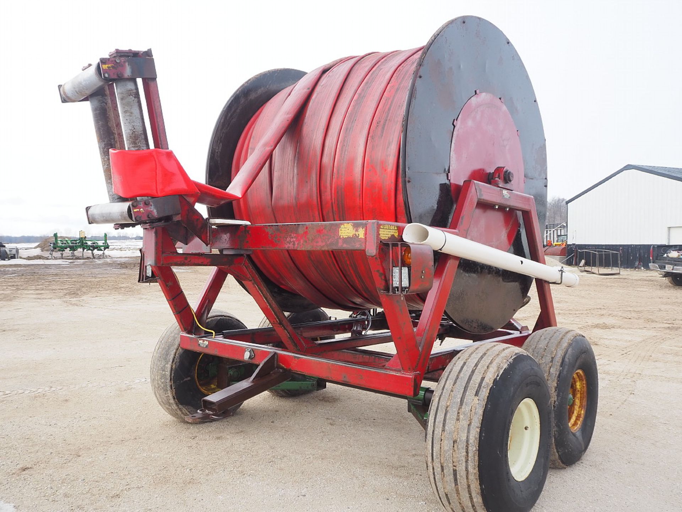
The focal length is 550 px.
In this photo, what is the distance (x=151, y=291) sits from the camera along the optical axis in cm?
1526

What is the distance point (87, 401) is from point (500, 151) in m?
4.12

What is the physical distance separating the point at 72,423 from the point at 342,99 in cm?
326

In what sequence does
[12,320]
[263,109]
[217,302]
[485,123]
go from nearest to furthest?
1. [485,123]
2. [263,109]
3. [12,320]
4. [217,302]

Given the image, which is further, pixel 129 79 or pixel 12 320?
pixel 12 320

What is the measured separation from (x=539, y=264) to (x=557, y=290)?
1432 centimetres

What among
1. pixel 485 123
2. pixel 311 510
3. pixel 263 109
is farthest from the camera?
pixel 263 109

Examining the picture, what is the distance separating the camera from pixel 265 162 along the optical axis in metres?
3.57

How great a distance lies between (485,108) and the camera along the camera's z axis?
376cm

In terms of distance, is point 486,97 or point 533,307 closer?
point 486,97

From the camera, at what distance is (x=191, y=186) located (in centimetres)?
310

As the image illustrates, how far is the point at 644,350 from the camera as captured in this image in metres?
7.40

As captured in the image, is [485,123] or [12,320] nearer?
[485,123]

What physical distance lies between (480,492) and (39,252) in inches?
1844

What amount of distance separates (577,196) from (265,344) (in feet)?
100

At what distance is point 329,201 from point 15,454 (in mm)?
2709

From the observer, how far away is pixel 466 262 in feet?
11.4

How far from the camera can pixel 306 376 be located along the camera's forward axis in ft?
13.2

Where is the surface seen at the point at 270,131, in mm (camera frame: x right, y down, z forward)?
(-475, -835, 3670)

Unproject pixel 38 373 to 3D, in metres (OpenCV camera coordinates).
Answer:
(-3.26, 1.27, 5.90)

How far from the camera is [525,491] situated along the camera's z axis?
9.41 feet

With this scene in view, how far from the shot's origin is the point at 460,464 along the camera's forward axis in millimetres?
2590

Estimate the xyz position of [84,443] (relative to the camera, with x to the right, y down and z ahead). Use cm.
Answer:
(-184, 134, 391)
